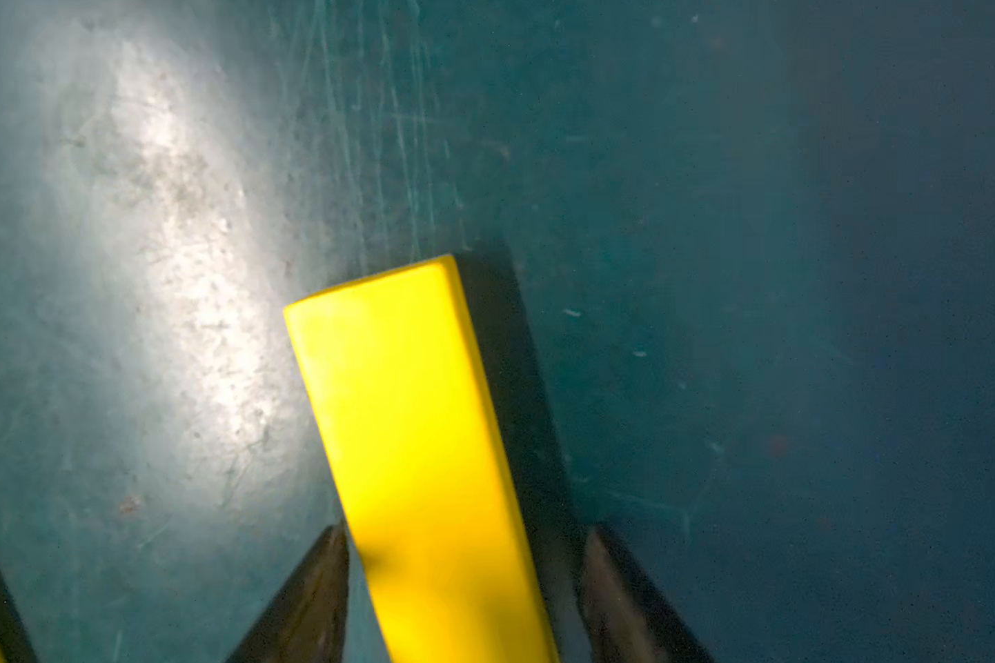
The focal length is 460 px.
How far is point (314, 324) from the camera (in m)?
0.076
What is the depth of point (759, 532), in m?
0.096
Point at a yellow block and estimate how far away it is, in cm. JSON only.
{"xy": [383, 332], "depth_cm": 7.6}
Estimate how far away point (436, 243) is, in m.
0.092
